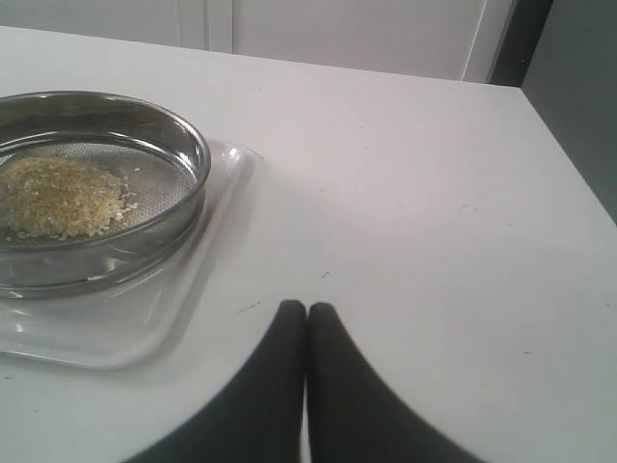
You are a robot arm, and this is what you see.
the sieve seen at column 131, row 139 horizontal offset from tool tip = 154mm left.
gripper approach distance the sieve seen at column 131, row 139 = 326mm.
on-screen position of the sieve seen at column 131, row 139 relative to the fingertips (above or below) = Above.
